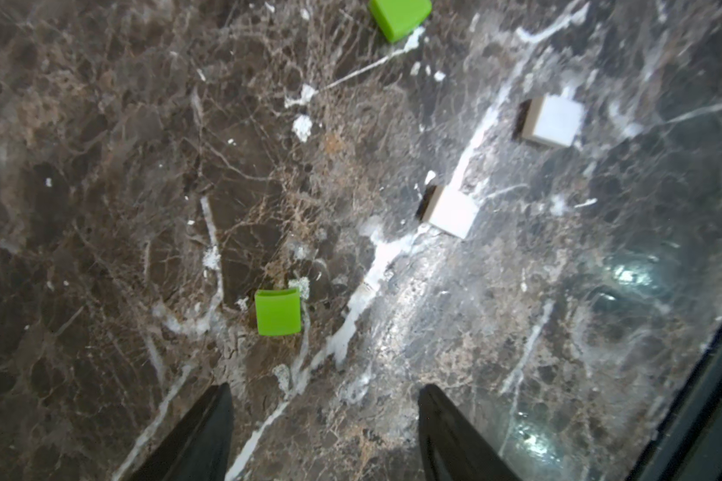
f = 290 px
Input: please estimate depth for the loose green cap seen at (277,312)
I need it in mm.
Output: 121 millimeters
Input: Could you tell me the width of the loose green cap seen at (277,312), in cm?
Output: 1.8 centimeters
